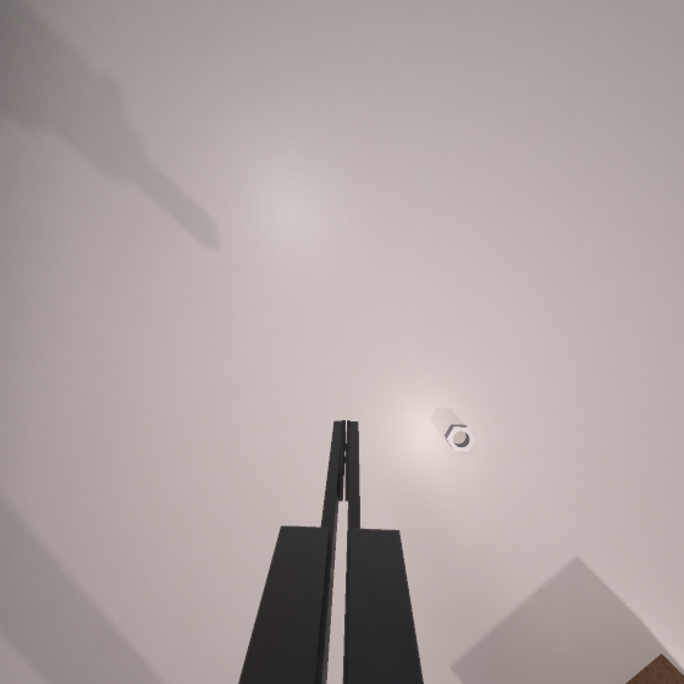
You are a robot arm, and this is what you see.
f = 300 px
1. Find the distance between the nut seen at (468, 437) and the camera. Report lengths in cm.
24.1 centimeters
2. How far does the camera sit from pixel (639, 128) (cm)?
24.3 centimeters
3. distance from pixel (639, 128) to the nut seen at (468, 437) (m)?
0.286 meters
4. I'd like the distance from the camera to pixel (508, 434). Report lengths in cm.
24.4 centimeters
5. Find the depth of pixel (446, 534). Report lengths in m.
0.247 meters
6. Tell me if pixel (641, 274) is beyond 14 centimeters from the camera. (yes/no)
Yes
